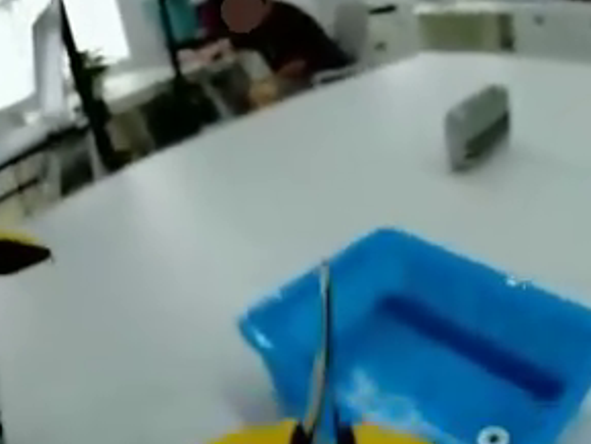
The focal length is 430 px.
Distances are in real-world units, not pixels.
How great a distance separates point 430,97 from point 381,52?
275.2cm

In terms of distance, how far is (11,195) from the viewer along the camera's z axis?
342.5cm

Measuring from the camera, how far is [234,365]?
0.279 metres

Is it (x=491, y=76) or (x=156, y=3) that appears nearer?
(x=491, y=76)

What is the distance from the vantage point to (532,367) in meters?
0.207

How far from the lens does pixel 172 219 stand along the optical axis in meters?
0.504

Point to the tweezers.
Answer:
(320, 344)

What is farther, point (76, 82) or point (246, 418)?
point (76, 82)

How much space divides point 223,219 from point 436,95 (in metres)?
0.475

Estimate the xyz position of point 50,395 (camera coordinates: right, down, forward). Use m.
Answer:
(-0.191, 0.134, 0.277)

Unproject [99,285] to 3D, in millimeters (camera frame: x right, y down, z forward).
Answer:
(-201, 65, 407)

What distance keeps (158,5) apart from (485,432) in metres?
1.941

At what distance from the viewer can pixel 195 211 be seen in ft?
1.665

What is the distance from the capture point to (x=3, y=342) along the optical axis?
348 mm

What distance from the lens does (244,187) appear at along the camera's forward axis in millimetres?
542

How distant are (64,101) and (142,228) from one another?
1.352ft

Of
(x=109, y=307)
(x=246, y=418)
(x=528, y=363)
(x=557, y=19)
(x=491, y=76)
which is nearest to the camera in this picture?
(x=528, y=363)

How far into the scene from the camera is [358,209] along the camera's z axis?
425mm
